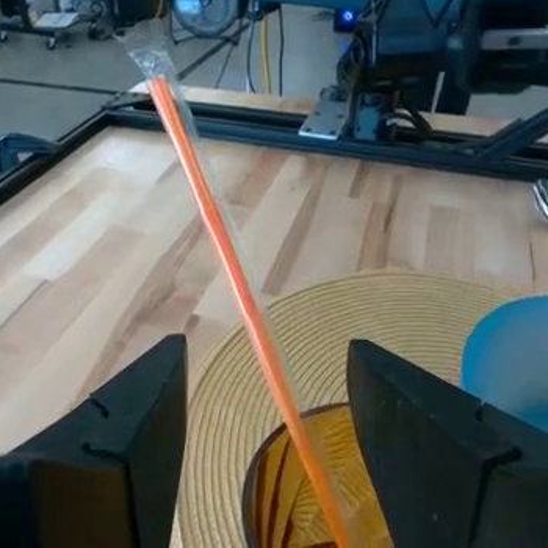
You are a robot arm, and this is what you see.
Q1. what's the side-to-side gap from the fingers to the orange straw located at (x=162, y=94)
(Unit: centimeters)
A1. 3.6 left

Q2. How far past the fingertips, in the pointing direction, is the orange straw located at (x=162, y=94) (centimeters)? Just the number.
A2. 11.8

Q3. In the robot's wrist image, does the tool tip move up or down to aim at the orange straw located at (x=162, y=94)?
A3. up

